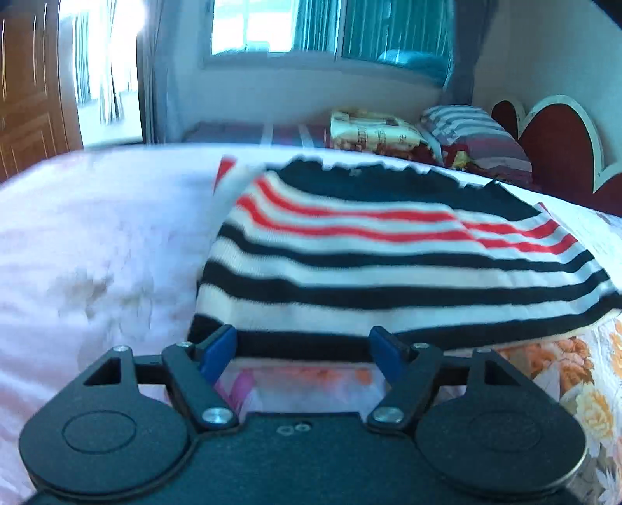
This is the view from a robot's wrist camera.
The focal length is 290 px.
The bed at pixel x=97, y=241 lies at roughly 0.21 meters from the camera.
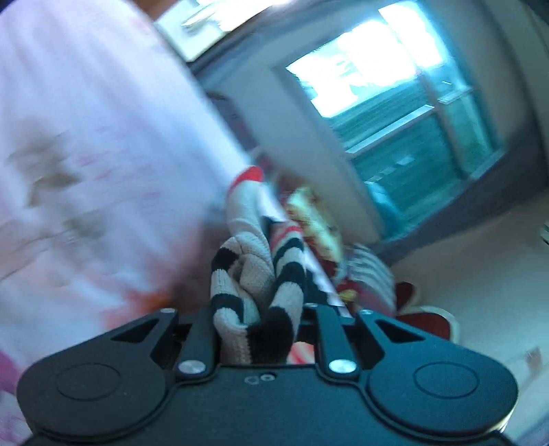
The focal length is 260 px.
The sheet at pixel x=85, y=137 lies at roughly 0.13 meters from the camera.
